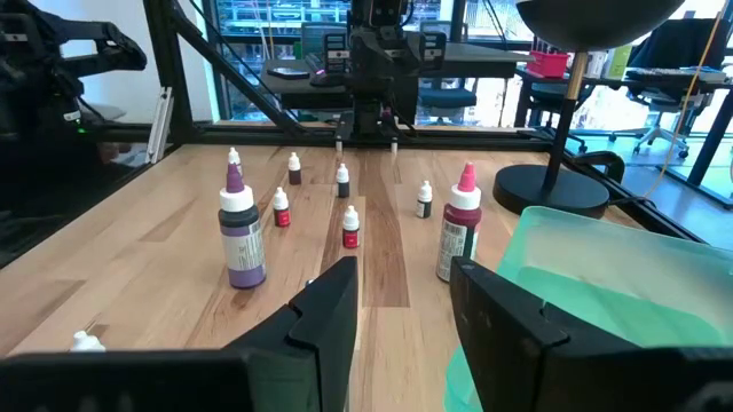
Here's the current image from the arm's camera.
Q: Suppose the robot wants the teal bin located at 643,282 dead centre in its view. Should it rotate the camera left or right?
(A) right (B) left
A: (A)
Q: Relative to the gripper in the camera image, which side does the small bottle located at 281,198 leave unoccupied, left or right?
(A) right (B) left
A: (A)
